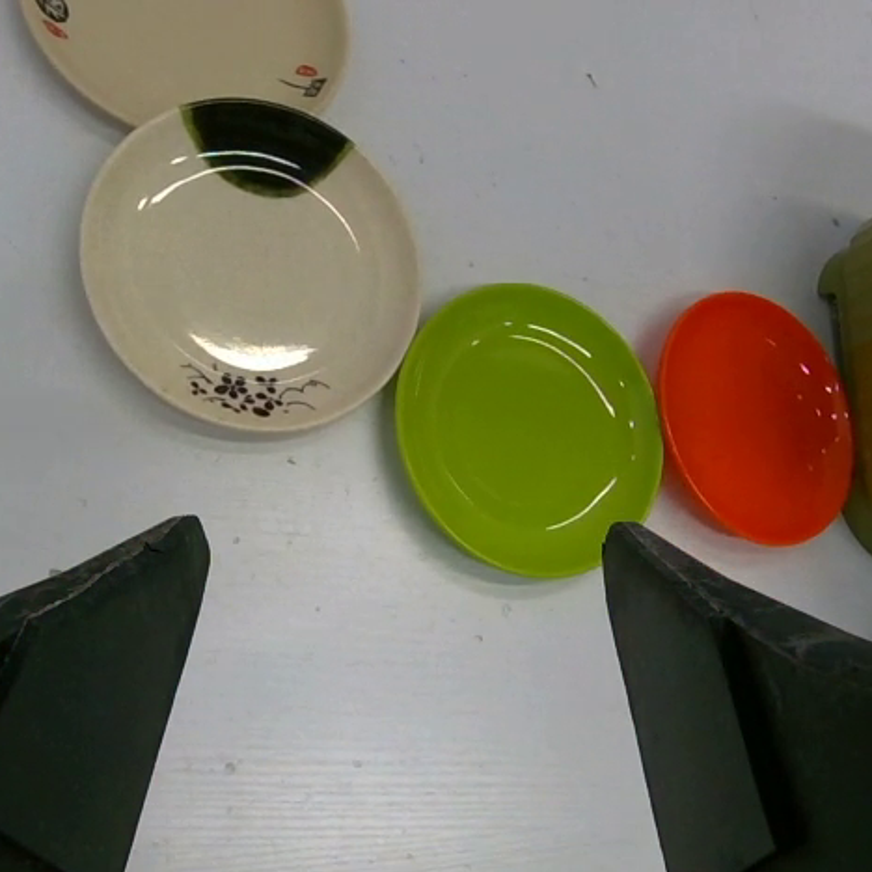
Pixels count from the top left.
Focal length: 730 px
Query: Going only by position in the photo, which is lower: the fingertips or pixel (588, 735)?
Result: pixel (588, 735)
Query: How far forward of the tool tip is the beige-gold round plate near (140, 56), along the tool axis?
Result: 282 mm
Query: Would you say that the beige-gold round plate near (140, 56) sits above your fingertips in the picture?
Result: yes
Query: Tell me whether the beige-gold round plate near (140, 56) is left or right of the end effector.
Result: left
